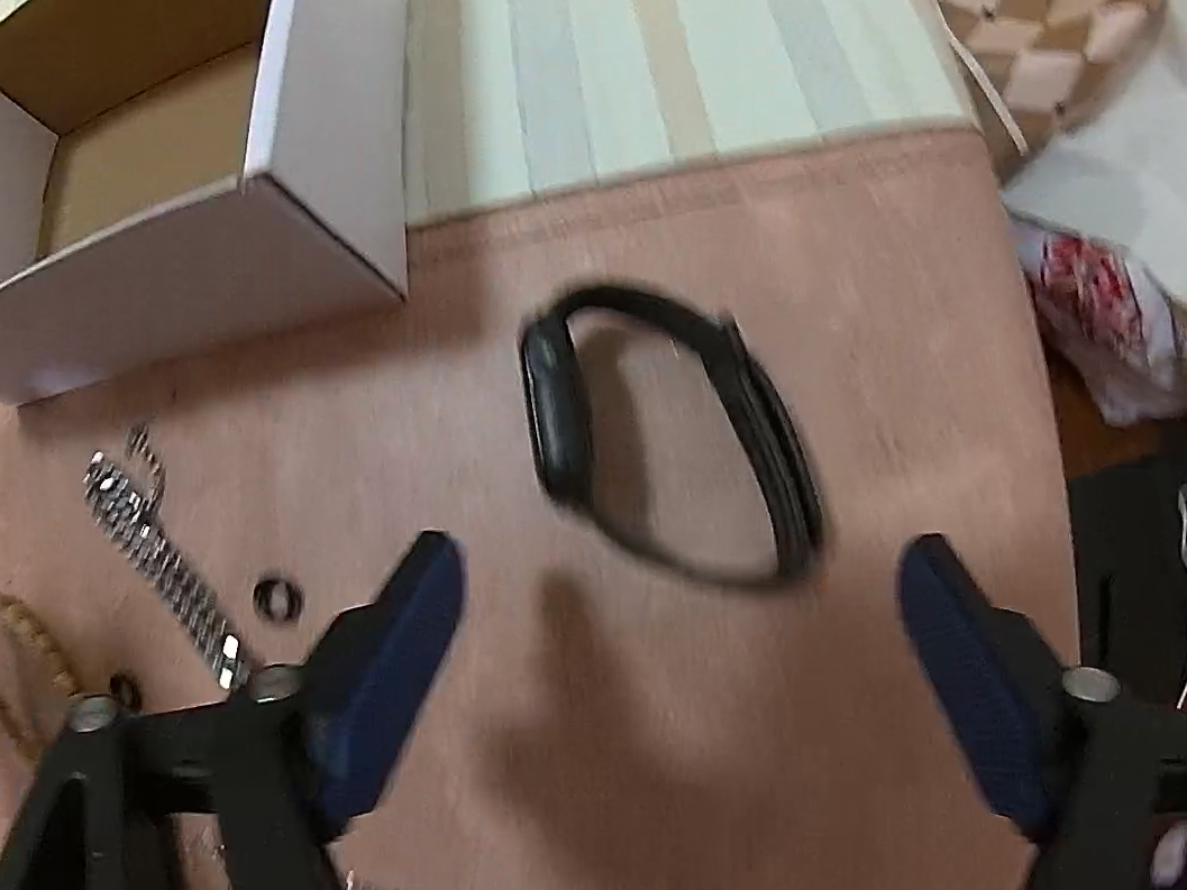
Input: How wide do my fingers need to spread to hold the black wristband @ (557, 400)? Use a full sentence.
Output: Width-wise, the black wristband @ (557, 400) comes in at 6.6 centimetres.
Input: nearer the camera? the cardboard box @ (164, 162) or the black wristband @ (557, 400)
Use a full sentence.
Output: Checking the cardboard box @ (164, 162) against the black wristband @ (557, 400), the one with less depth is the black wristband.
